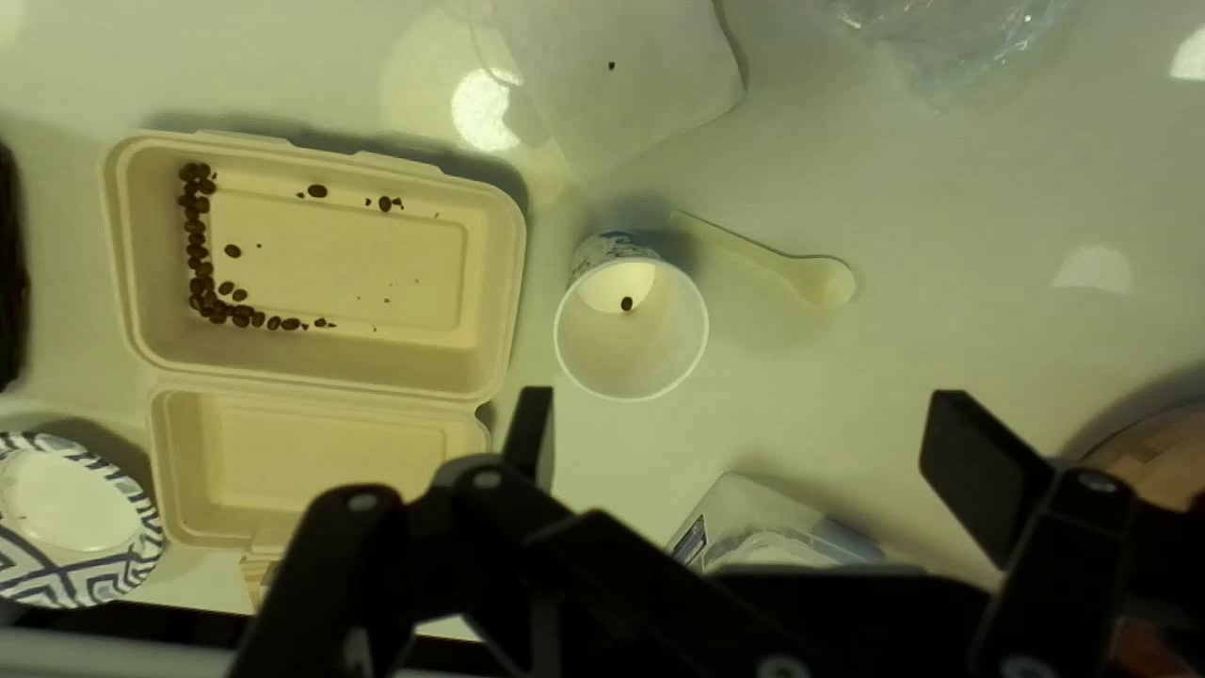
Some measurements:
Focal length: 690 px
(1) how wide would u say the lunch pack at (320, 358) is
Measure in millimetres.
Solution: approx. 225 millimetres
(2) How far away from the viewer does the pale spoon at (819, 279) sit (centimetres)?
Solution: approx. 50.0 centimetres
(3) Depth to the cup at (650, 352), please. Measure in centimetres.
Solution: approx. 44.1 centimetres
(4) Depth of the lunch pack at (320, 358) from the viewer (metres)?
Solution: approx. 0.473 metres
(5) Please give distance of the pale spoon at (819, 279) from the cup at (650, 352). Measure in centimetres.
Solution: approx. 14.9 centimetres
